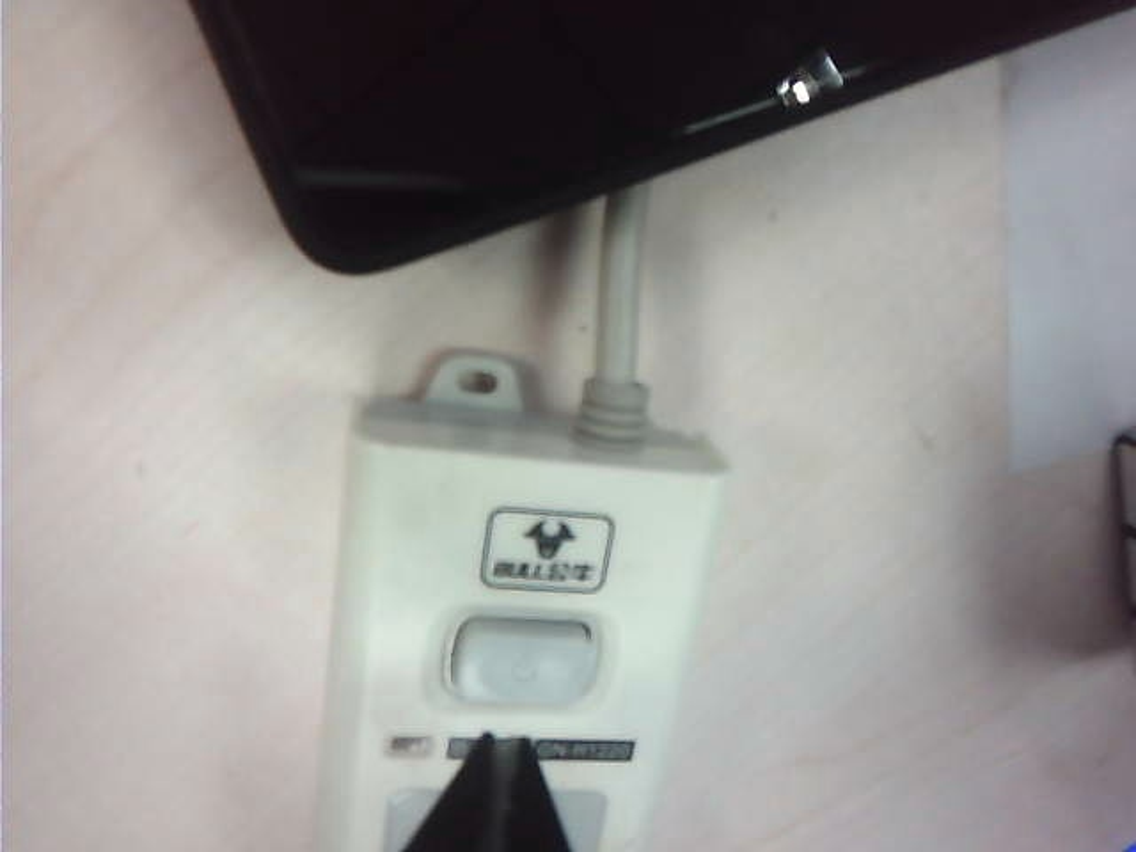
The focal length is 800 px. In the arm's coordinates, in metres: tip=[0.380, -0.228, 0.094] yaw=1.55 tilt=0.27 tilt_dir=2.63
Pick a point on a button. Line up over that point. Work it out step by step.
Button: at (522, 654)
Going straight down, the gripper lands at: (498, 636)
Offset right in the picture ≈ 0.003 m
Offset up in the picture ≈ -0.004 m
Picture right, in the arm's axes = (cos(yaw), sin(yaw)) = (cos(1.55), sin(1.55)) = (0.021, 1.000)
Picture up, in the arm's axes = (-sin(yaw), cos(yaw)) = (-1.000, 0.021)
Move = offset right × picture right + offset up × picture up = 0.003 × (0.021, 1.000) + (-0.004) × (-1.000, 0.021) = (0.004, 0.003) m
New position = tip + move = (0.380, -0.228) + (0.004, 0.003) = (0.384, -0.225) m
Length of the move = √(0.004² + 0.003²) = 0.005 m
Already lined up (within 0.02 m)? 0.005 < 0.02, so yes
